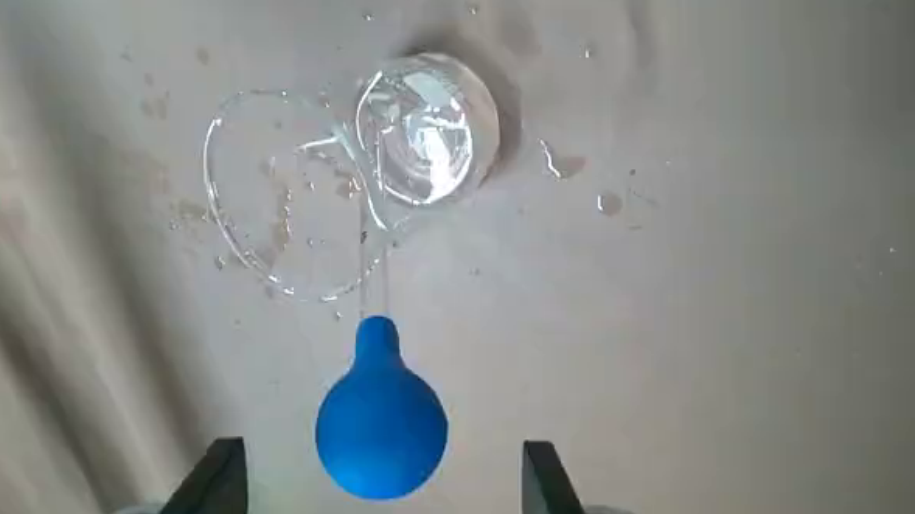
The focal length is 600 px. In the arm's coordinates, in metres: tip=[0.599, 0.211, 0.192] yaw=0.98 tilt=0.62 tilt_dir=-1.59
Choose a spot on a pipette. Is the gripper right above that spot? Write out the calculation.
Pipette: pixel (382, 423)
Where the gripper would land: (387, 456)
Error right in the picture ≈ 0.003 m
Error up in the picture ≈ 0.017 m
Picture right, in the arm's axes = (cos(yaw), sin(yaw)) = (cos(0.98), sin(0.98)) = (0.557, 0.830)
Picture up, in the arm's axes = (-sin(yaw), cos(yaw)) = (-0.830, 0.557)
Move = error right × picture right + error up × picture up = 0.003 × (0.557, 0.830) + 0.017 × (-0.830, 0.557) = (-0.012, 0.012) m
New position = tip + move = (0.599, 0.211) + (-0.012, 0.012) = (0.587, 0.223) m
Length of the move = √((-0.012)² + 0.012²) = 0.017 m
Lined up (within 0.02 m)? 0.017 < 0.02, so yes
